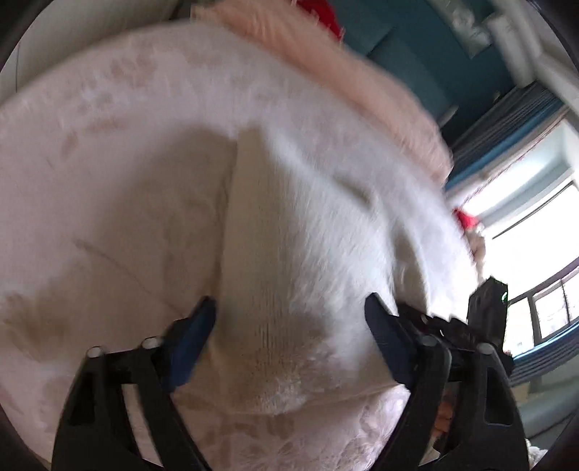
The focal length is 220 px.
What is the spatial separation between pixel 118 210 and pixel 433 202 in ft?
3.674

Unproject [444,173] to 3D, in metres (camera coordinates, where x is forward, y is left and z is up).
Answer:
(1.362, -1.201, 0.490)

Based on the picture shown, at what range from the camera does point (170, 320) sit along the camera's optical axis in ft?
0.440

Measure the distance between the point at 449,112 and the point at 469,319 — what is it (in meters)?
2.246

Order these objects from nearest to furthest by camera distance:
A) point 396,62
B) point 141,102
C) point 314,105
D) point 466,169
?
point 141,102 < point 314,105 < point 396,62 < point 466,169

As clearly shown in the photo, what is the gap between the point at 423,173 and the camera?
1102 mm

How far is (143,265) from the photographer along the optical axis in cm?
13.8

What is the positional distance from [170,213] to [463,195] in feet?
7.858

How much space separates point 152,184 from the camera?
168 millimetres

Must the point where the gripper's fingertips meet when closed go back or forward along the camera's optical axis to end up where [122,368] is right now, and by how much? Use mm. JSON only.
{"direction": "back", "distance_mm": 76}

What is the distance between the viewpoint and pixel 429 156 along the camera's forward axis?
1.182 meters

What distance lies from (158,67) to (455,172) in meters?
2.309

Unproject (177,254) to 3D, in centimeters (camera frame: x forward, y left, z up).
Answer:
(15.9, 8.7, -1.4)

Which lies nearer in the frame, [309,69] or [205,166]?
[205,166]

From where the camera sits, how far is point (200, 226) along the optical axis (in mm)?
182

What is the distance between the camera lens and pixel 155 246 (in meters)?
0.150

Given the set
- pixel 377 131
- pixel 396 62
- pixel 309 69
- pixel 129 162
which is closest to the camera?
pixel 129 162

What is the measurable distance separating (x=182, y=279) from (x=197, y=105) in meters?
0.231

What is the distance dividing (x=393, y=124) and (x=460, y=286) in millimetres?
813

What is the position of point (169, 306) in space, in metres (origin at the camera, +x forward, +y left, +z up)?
(0.139, 0.085, -0.050)

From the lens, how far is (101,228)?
0.412 ft

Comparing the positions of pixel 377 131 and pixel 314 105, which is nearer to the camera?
pixel 314 105

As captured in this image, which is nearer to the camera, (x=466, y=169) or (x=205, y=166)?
(x=205, y=166)

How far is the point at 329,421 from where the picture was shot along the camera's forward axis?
0.515ft

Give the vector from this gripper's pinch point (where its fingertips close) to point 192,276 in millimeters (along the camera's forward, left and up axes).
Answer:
(29, 74, 5)

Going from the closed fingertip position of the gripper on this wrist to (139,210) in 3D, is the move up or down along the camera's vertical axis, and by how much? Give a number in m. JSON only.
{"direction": "up", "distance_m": 0.056}

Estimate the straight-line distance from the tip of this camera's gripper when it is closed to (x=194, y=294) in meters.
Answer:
0.075
